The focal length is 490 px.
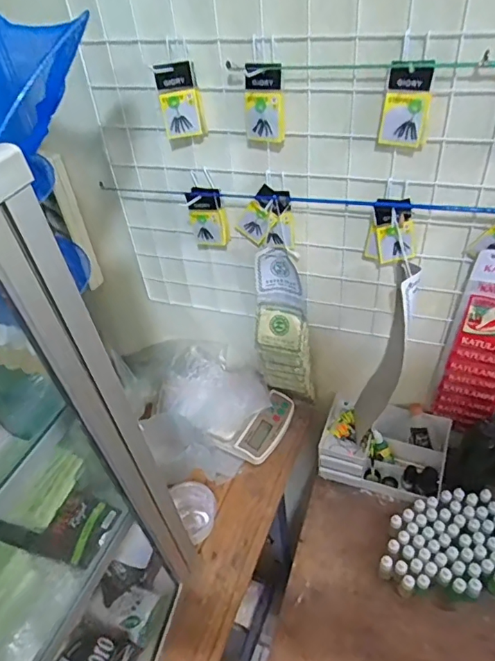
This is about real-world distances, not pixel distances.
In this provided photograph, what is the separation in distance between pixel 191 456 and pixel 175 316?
298 mm

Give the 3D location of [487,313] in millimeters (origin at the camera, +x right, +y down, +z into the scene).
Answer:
(353, -25, 720)

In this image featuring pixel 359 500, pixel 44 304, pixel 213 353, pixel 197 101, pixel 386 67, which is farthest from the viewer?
pixel 213 353

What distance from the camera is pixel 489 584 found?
784 millimetres

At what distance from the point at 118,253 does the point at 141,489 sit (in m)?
0.496

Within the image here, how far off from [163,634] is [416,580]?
1.320ft

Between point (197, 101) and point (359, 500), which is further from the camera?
point (359, 500)

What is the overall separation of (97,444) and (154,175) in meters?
0.469

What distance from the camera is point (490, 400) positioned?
2.765 feet

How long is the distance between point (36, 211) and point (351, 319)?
592 millimetres

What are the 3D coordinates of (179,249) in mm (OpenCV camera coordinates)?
(-121, -144, 872)

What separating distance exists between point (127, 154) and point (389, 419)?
686 mm

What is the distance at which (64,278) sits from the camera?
0.403 meters

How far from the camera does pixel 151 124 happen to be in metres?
0.721

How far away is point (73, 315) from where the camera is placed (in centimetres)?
42.0

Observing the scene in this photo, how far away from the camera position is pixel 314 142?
0.665 m

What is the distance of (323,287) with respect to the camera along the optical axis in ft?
2.690

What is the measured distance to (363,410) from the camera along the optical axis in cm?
93.8

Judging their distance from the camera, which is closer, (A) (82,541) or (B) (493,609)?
(A) (82,541)

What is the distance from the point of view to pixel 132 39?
0.653 metres

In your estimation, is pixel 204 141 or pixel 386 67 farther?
pixel 204 141

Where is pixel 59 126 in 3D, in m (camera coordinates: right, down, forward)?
(-0.298, -0.324, 0.775)

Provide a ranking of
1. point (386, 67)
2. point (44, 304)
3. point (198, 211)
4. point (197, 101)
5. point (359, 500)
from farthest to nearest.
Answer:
point (359, 500) → point (198, 211) → point (197, 101) → point (386, 67) → point (44, 304)
